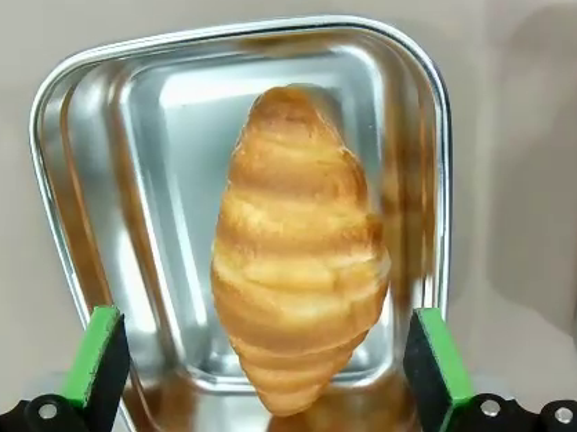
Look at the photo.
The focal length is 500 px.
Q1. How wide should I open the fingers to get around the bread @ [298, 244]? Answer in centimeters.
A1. About 6.4 cm

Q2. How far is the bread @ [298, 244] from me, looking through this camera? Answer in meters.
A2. About 0.165 m

